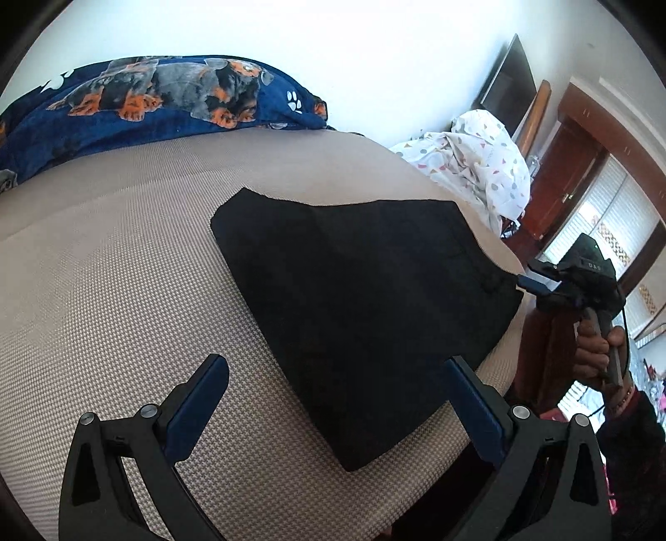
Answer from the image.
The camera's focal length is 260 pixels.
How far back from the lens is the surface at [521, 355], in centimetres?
25.1 cm
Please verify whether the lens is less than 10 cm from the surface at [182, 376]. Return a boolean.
false
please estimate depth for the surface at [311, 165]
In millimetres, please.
393 mm
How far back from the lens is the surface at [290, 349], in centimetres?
16.2 cm
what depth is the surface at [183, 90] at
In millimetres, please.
279 mm
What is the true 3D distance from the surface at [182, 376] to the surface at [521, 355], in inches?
13.9 in
